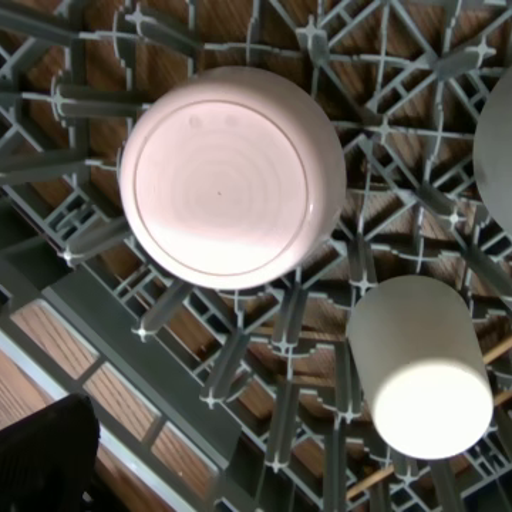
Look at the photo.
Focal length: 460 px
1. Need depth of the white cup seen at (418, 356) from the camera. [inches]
Close to 8.3 in.
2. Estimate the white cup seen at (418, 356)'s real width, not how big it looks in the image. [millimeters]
Maybe 61 mm.
